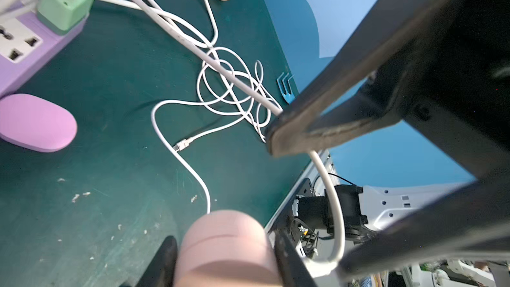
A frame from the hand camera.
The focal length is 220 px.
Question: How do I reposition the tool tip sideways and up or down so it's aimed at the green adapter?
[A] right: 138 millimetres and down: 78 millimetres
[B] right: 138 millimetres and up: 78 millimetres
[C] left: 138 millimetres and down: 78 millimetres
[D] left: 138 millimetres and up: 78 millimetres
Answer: D

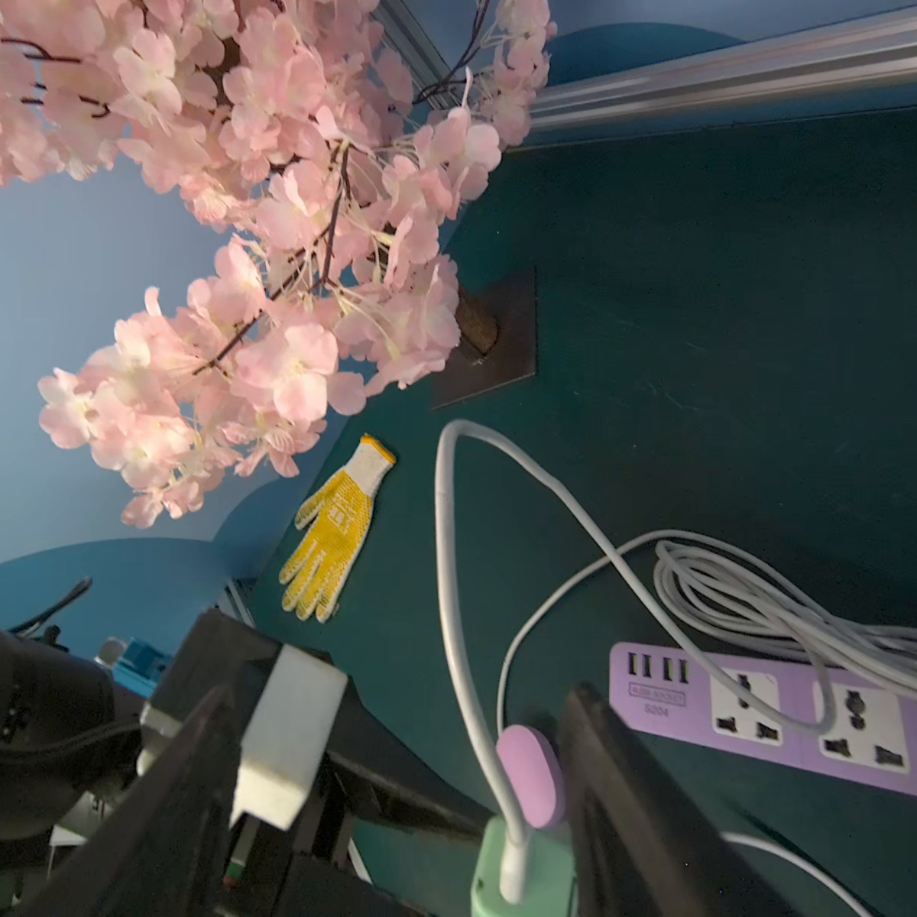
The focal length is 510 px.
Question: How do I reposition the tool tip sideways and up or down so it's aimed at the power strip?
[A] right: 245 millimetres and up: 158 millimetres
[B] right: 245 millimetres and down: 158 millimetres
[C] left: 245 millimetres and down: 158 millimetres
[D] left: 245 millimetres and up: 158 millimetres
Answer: B

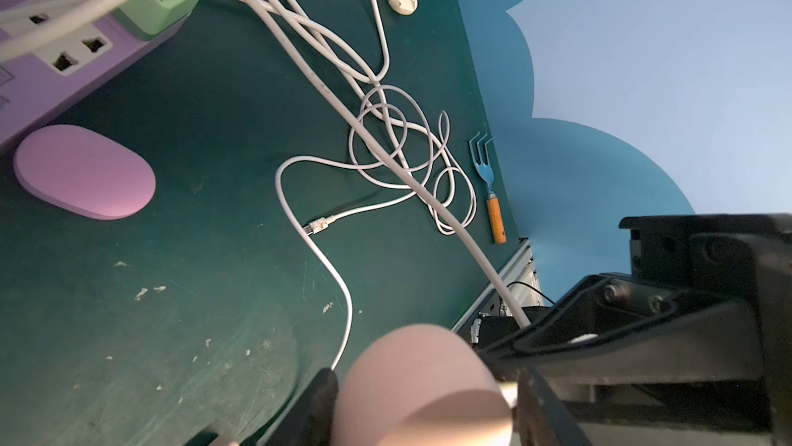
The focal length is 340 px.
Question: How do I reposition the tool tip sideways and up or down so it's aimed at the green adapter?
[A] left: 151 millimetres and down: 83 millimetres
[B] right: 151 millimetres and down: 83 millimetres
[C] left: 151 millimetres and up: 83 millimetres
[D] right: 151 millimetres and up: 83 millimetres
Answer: C

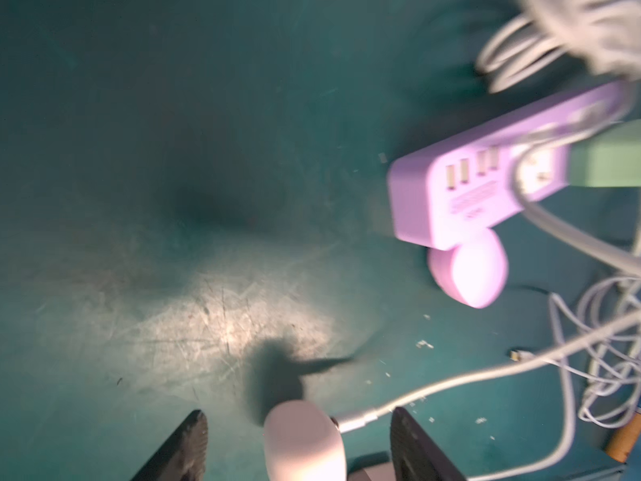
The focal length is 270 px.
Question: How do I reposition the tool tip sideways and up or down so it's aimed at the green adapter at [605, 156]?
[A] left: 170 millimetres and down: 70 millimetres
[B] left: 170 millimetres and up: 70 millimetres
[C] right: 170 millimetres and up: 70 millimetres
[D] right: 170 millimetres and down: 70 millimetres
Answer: C

